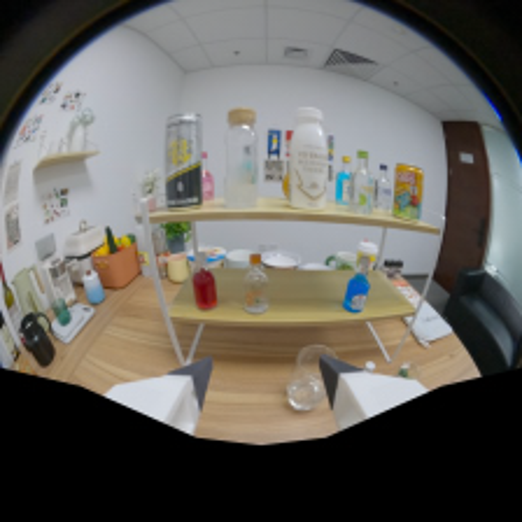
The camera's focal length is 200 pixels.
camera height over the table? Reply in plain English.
The camera is at 366 mm.

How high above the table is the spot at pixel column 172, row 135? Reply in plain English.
Its height is 436 mm.

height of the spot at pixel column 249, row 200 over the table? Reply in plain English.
Its height is 338 mm.

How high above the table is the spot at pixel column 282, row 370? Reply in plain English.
Its height is 0 mm.

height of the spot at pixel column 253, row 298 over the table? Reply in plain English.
Its height is 190 mm.

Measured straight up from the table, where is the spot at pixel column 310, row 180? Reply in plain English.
It's 368 mm up.

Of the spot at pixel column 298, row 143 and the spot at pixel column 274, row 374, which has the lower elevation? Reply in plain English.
It's the spot at pixel column 274, row 374.

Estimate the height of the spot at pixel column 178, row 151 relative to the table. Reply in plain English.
It's 410 mm up.

